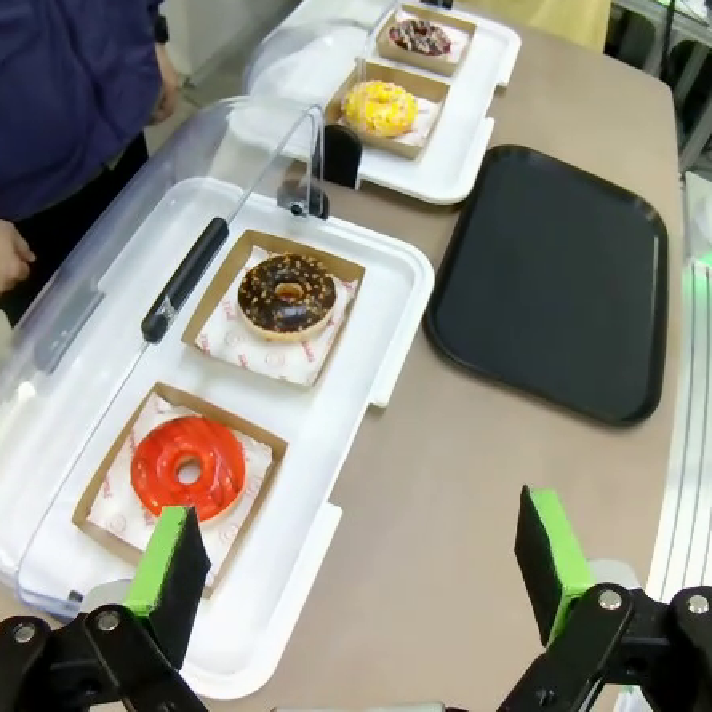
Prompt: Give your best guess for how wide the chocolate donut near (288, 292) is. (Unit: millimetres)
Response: About 90mm

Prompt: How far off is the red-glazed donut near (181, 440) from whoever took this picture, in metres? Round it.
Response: About 0.46m

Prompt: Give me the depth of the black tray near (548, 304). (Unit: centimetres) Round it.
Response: About 59cm

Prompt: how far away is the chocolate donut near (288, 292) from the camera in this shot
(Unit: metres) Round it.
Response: About 0.55m

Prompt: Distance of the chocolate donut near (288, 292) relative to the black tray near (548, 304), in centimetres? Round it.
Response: About 28cm

